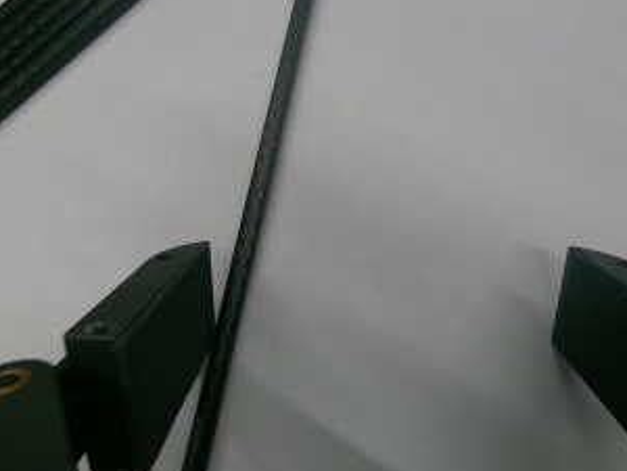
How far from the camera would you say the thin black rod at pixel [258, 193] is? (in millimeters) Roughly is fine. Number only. 119
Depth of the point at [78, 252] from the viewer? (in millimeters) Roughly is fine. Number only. 115
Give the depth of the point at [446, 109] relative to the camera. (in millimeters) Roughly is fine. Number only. 127
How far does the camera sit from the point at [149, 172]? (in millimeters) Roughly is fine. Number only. 122
